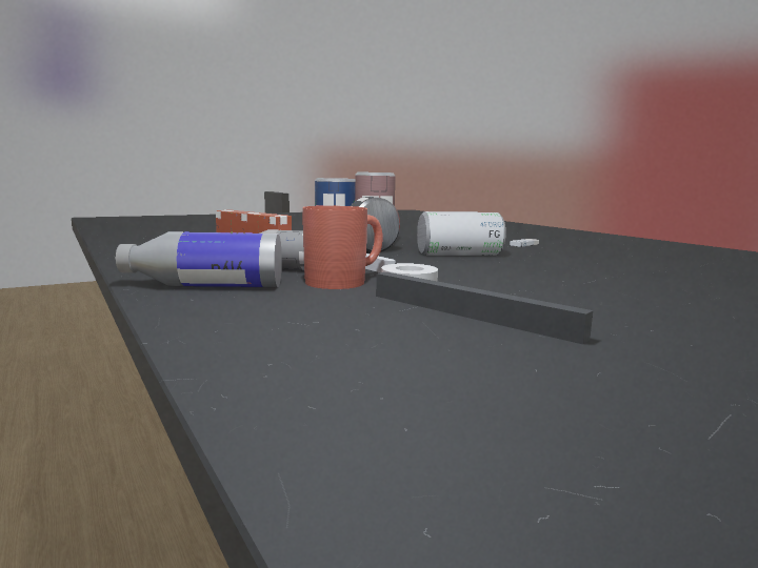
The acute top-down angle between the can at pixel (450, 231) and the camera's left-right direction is 9 deg.
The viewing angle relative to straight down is 78 deg.
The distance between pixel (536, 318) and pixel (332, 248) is 8.9 inches.
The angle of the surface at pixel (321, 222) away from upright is 0 deg.
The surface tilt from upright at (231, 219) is 0 deg.
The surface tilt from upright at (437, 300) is 0 deg.
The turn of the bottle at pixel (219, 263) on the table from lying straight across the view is 3 deg.
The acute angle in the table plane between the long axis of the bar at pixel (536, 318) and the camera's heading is 49 deg.
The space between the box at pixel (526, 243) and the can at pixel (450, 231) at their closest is 3.9 inches.
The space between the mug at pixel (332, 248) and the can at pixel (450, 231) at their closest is 6.1 inches.
